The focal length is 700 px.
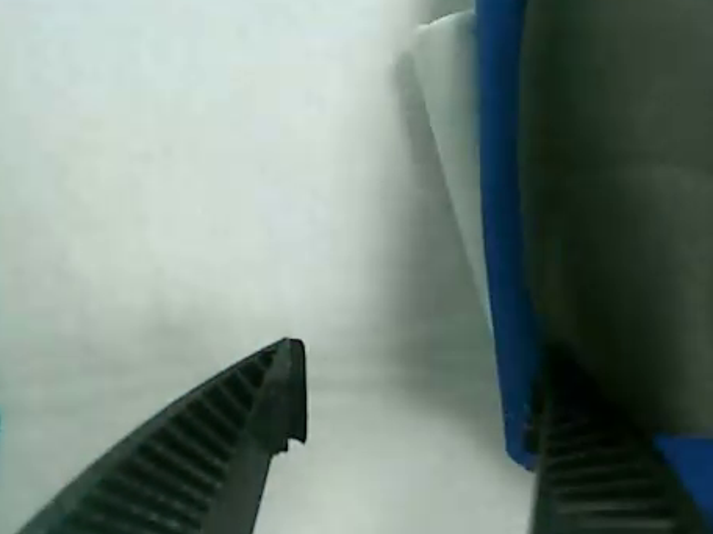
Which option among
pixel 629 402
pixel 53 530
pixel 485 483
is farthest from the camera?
pixel 485 483

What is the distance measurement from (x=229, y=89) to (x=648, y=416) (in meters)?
0.116

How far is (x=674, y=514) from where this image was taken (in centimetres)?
8.9

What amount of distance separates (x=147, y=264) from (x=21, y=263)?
0.029 meters

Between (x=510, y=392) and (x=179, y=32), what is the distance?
115 mm

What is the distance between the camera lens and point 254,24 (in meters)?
0.172

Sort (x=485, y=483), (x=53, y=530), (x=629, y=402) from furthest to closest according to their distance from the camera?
(x=485, y=483) → (x=629, y=402) → (x=53, y=530)

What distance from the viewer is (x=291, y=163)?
16.5 centimetres

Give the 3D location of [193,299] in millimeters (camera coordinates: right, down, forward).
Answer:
(-37, 7, 159)

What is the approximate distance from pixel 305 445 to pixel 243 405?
45 millimetres

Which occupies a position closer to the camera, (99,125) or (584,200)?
(584,200)

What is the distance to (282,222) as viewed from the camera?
6.39 inches

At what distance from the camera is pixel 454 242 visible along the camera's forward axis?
0.161m

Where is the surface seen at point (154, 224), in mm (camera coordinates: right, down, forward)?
(-47, -10, 163)

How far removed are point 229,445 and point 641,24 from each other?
3.89 inches

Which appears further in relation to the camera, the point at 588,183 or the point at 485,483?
the point at 485,483

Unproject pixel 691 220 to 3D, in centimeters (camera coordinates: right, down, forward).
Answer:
(5.3, -0.7, 11.2)

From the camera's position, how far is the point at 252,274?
16.0cm

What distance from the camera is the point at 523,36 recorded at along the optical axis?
0.137 meters

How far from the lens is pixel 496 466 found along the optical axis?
151 mm

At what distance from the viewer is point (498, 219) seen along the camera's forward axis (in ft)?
0.458

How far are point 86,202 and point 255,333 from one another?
0.166 ft

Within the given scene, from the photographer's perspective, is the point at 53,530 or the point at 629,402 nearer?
the point at 53,530
